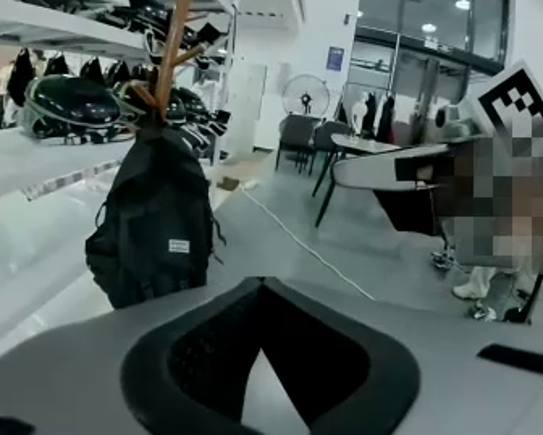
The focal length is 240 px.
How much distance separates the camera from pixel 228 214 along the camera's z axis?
224.9 centimetres

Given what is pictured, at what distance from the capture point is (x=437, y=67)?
407.6cm

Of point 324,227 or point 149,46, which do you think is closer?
point 149,46

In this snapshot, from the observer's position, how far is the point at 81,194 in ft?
3.911

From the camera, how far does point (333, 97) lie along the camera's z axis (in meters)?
4.431

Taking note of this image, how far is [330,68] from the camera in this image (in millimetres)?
4203

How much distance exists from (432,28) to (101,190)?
251.98 inches

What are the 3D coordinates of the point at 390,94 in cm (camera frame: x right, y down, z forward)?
(257.5, -247.5, 442.9)

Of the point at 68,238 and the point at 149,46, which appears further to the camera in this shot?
the point at 68,238

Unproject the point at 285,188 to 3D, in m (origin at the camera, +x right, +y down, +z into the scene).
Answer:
(0.176, -0.363, 3.081)

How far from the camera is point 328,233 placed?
2.225 metres

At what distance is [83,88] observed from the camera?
27.74 inches

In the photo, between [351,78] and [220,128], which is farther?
[351,78]

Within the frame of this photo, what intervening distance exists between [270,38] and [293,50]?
1.825ft

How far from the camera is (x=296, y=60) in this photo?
418.1 centimetres

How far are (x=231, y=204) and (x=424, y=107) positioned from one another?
481.7cm

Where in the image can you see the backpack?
(155, 223)

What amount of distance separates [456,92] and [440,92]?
0.404 meters
